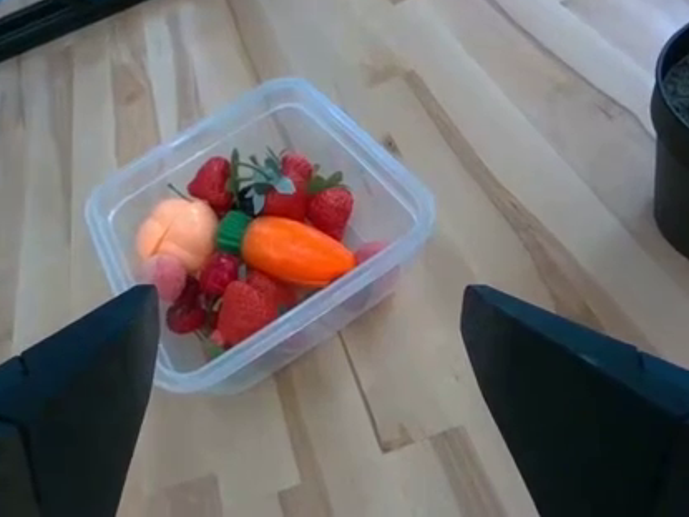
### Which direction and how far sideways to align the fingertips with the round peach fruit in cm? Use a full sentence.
The lateral move that lines the hand up with the round peach fruit is 7.5 centimeters left.

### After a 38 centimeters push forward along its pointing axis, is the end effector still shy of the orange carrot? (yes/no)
no

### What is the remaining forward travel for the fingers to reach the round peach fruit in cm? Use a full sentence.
The remaining forward travel before the fingers are even with the round peach fruit is 22.1 centimeters.

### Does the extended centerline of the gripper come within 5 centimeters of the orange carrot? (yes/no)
no

